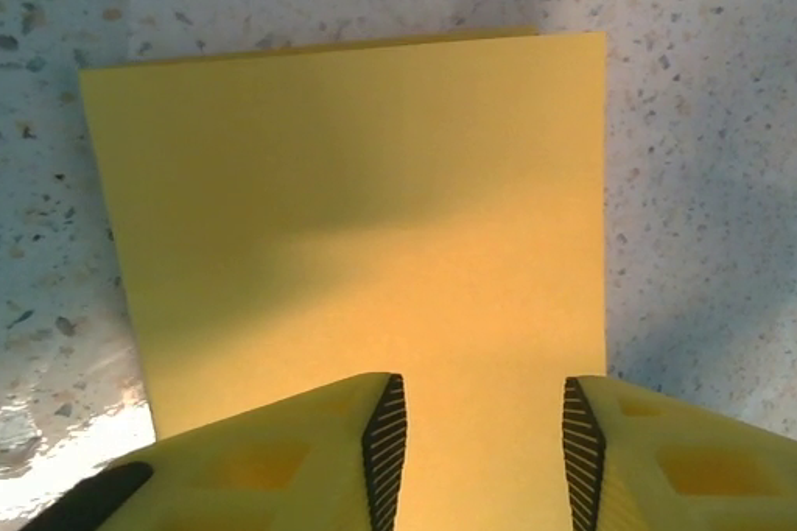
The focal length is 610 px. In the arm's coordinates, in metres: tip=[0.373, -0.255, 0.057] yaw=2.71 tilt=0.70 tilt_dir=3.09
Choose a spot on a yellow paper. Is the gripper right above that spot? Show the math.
Yellow paper: at (329, 218)
Spot straight below the gripper: (367, 313)
Gap right in the picture ≈ -0.007 m
Gap up in the picture ≈ 0.022 m
Picture right, in the arm's axes = (cos(yaw), sin(yaw)) = (cos(2.71), sin(2.71)) = (-0.908, 0.418)
Picture up, in the arm's axes = (-sin(yaw), cos(yaw)) = (-0.418, -0.908)
Move = gap right · picture right + gap up · picture up = -0.007 · (-0.908, 0.418) + 0.022 · (-0.418, -0.908) = (-0.003, -0.023) m
Goal = tip + move = (0.373, -0.255) + (-0.003, -0.023) = (0.370, -0.278) m
Length of the move = √((-0.003)² + (-0.023)²) = 0.023 m
Lined up (within 0.02 m)? 0.023 ≥ 0.02, so no
